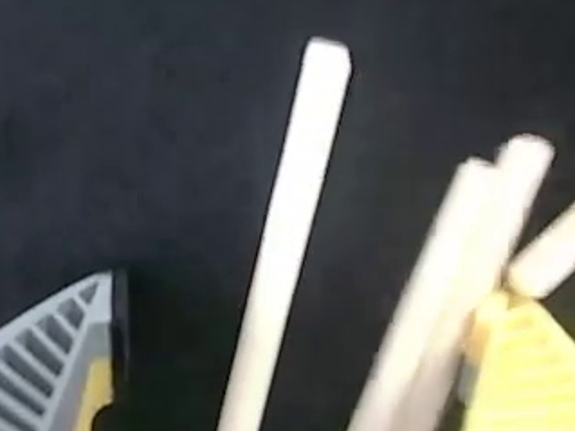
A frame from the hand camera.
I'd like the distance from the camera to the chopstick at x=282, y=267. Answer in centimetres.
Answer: Around 13.3 centimetres.
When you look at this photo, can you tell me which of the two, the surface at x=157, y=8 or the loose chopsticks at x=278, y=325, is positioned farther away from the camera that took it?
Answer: The more distant is the loose chopsticks at x=278, y=325.
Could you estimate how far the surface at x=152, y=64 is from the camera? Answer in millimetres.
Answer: The depth is 119 millimetres.
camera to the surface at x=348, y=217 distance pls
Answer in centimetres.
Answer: About 13.1 centimetres from the camera.
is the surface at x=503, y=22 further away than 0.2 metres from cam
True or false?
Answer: false
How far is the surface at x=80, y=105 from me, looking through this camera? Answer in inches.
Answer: Looks like 4.8 inches.
